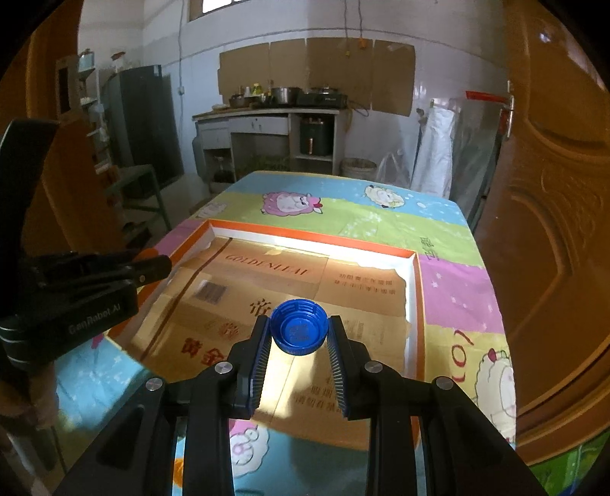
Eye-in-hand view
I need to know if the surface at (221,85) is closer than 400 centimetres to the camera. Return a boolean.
true
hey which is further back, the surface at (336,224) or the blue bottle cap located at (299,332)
the surface at (336,224)
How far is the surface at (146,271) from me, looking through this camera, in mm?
about 137 millimetres
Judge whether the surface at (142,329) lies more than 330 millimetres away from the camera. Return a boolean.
false
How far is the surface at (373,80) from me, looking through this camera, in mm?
about 1406 millimetres
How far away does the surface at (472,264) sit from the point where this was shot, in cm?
about 30.1 centimetres
